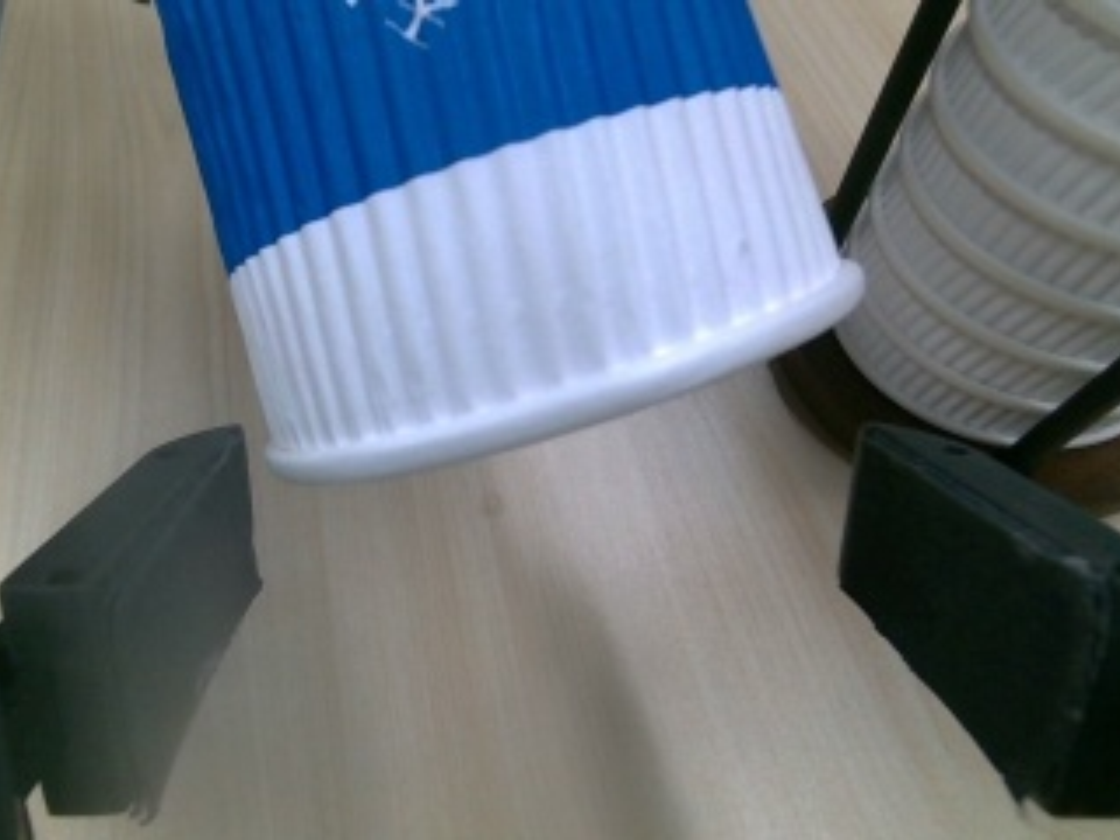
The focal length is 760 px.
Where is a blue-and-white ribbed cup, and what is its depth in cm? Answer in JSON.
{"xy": [523, 236], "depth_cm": 6.2}
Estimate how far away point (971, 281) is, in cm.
14.8
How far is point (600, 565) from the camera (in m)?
0.179
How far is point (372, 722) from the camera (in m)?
0.164
